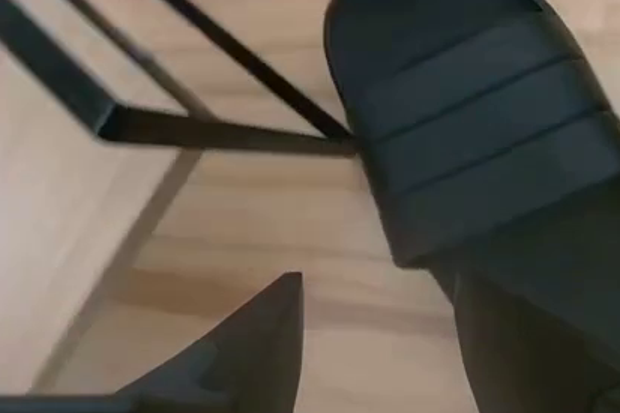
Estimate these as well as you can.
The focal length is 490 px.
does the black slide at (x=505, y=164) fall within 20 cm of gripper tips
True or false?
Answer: True.
